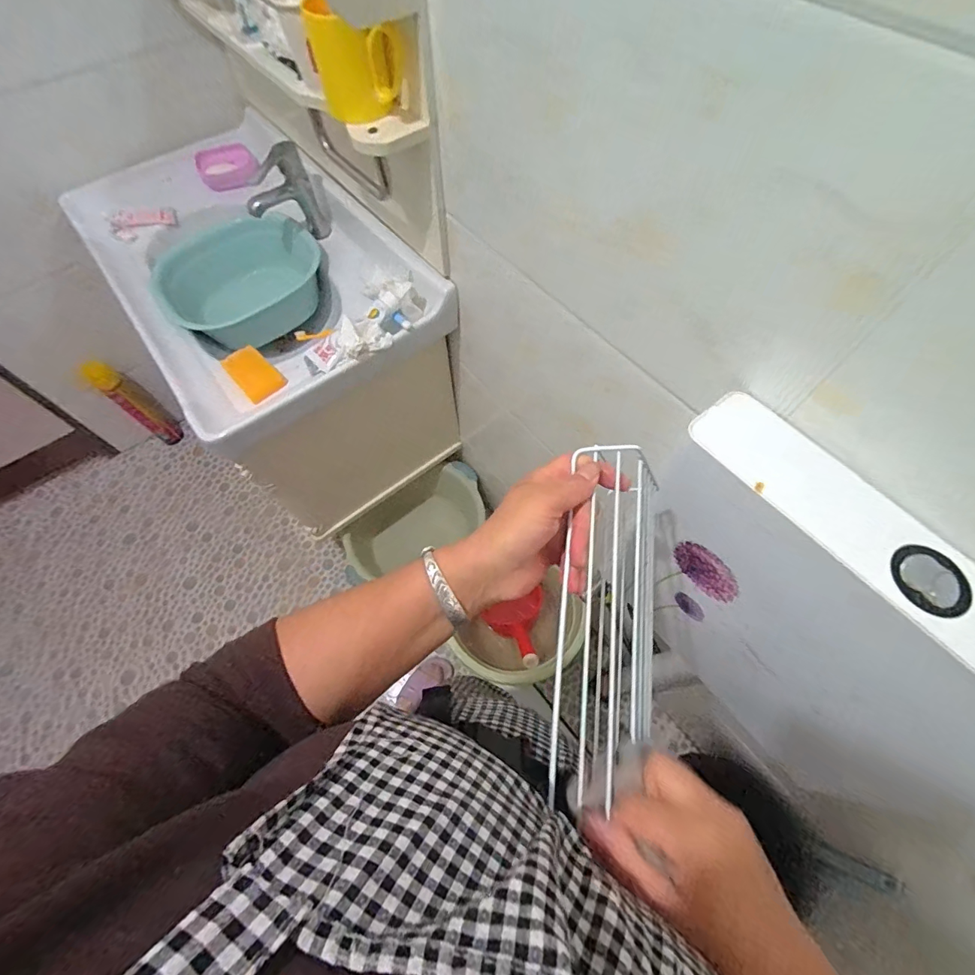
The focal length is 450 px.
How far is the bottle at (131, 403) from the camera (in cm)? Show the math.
Opposite edges: (85, 362), (183, 438)
Real span ≈ 37.8 cm
Span in the image = √((183 - 85)² + (438 - 362)²) = 124 px
Depth = focal length · real span / span in the image = 450 · 37.8 / 124 = 137.2 cm
